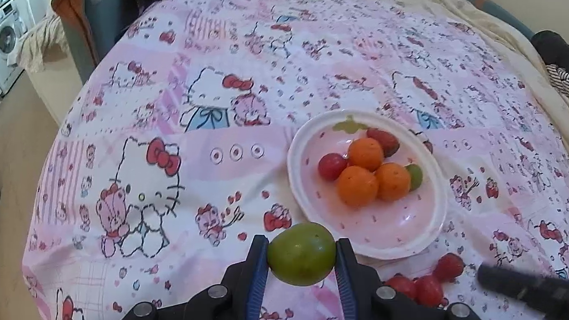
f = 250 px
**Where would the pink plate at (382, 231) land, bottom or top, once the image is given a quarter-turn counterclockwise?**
top

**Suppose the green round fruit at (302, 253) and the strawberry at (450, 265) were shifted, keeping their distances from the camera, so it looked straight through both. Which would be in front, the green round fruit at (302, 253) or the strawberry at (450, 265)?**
the green round fruit

